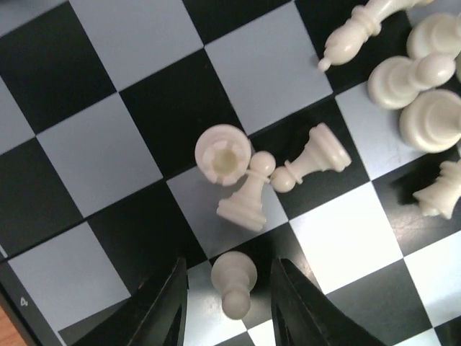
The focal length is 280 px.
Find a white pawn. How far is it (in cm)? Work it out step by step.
Position in the image: (324, 153)
Opposite edges: (274, 188), (338, 140)
Apparent size = sqrt((338 - 274)^2 + (188 - 140)^2) = 80 px
Real size: about 2.4 cm
Depth = focal length * real size / apparent size = 280 * 2.4 / 80 = 8.4 cm
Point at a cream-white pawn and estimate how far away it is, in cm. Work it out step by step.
Position in the image: (234, 274)
Opposite edges: (224, 313), (239, 252)
Apparent size = sqrt((239 - 224)^2 + (313 - 252)^2) = 63 px
Real size: about 2.1 cm
Depth = focal length * real size / apparent size = 280 * 2.1 / 63 = 9.3 cm
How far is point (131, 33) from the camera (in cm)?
8.9
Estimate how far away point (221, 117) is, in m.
0.093
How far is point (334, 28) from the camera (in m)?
0.090
